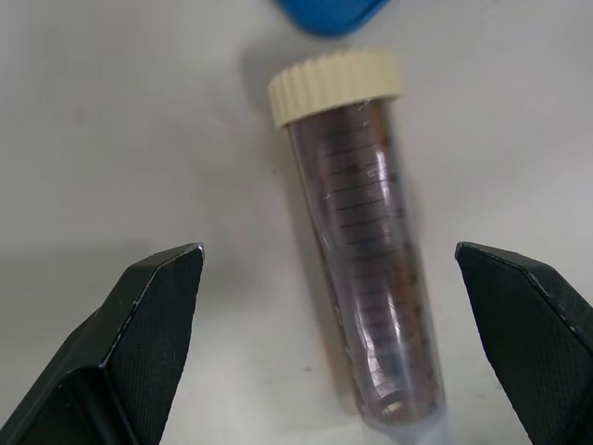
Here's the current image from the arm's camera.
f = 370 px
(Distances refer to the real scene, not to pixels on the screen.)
Query: Determine the distance from the point at (347,405) to the point at (303,338). Round it. Spell it out.
Result: three centimetres
Query: Looking at this photo, what's the depth of the point at (150,272)? Round it. Spell it out.
Result: seven centimetres
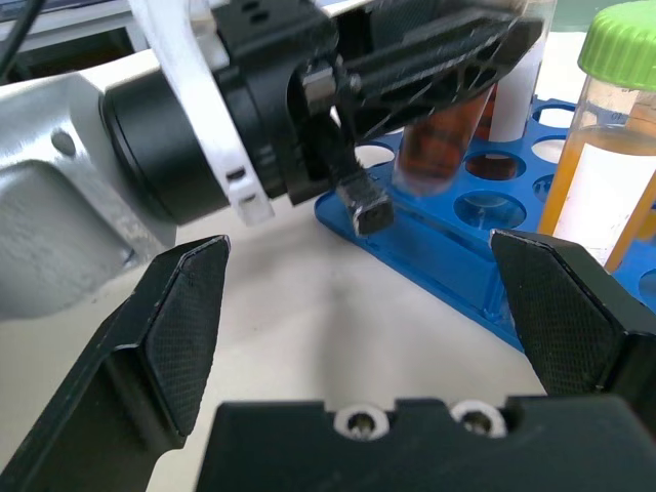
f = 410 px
Query: Determine the distance from the point at (601,100) to the point at (483,131). Round it. Spell it out.
Result: ten centimetres
Query: Looking at this photo, what's the depth of the point at (493,166)? Round it. Spell it out.
Result: nineteen centimetres
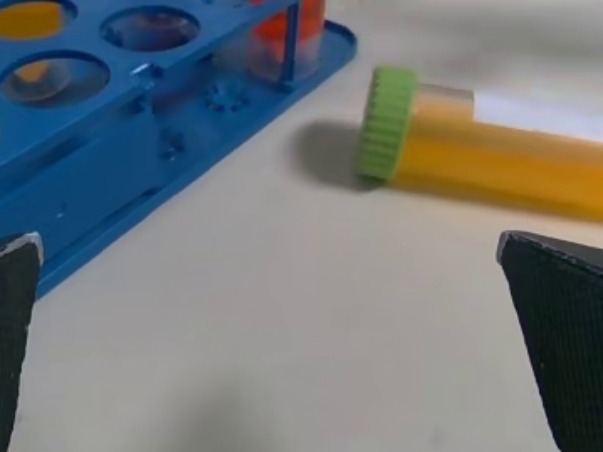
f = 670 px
Query: Determine the distance from the point at (143,419) to the point at (276,189). Round it. Spell it out.
Result: nine centimetres
Query: Looking at this photo, what's the depth of the point at (585,226)? Round it. Spell it out.
Result: twenty-one centimetres
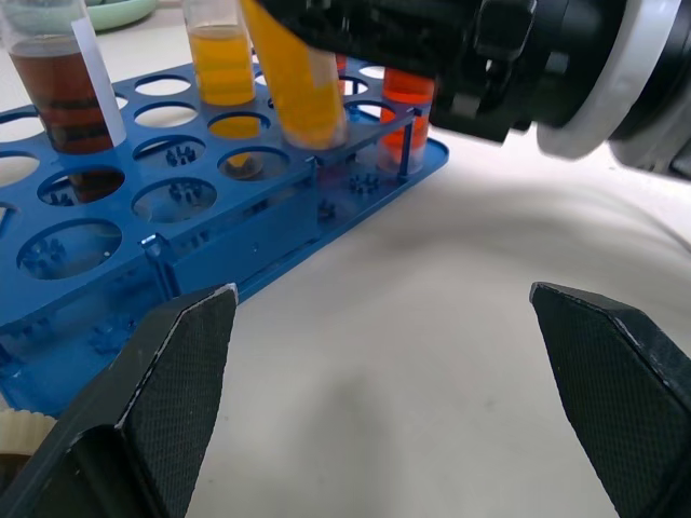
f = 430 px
Query: Determine the distance from the point at (321,64) to the point at (351,101). Round it. Spell it out.
Result: six centimetres
Query: Looking at this photo, what's the depth of the point at (596,67)? Round it. Spell it out.
Result: twelve centimetres
